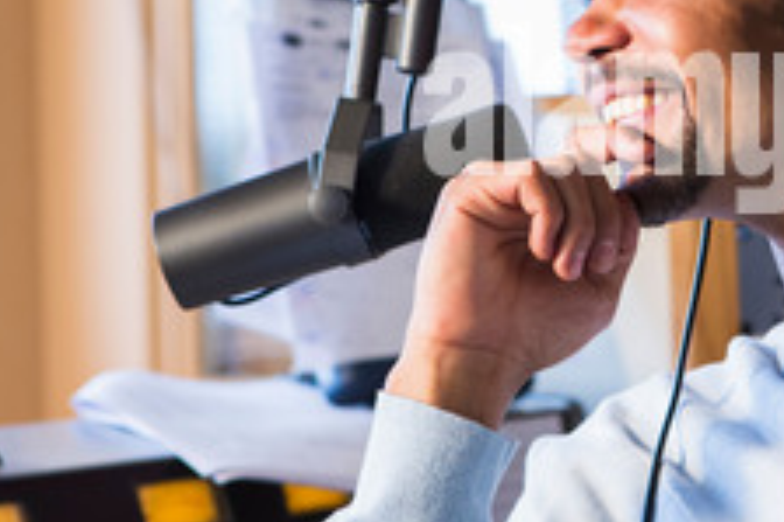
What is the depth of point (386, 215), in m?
0.917
